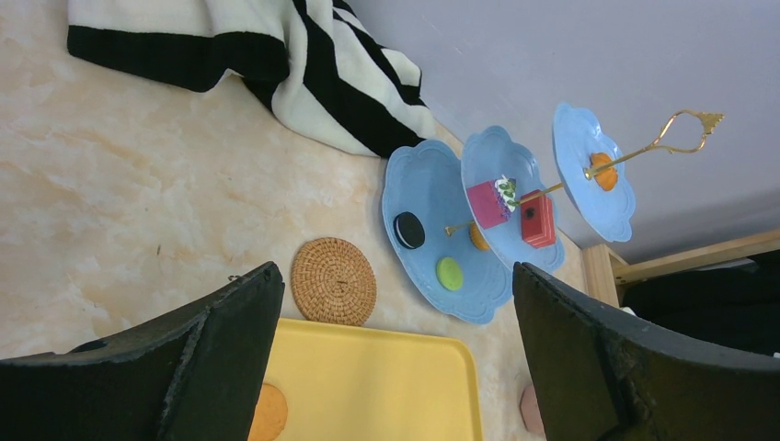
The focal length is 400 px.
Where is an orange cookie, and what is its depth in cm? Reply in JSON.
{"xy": [269, 422], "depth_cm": 29.8}
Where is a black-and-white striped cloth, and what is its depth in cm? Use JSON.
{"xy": [334, 83], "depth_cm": 43.1}
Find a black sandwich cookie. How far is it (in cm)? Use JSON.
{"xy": [410, 233], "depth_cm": 48.4}
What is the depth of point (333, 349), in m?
0.365
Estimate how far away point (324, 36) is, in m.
0.408
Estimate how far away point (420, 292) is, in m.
0.453
